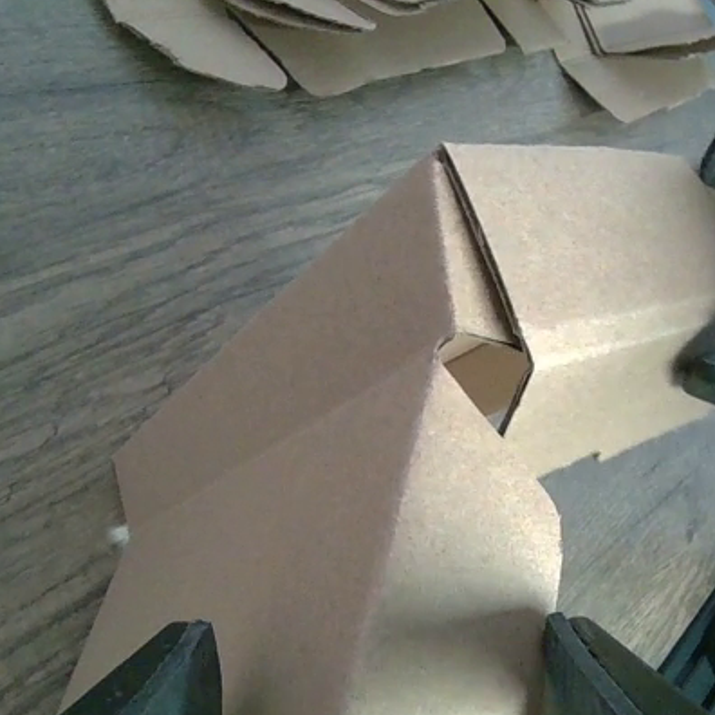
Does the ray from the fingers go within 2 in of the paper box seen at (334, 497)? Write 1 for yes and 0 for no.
1
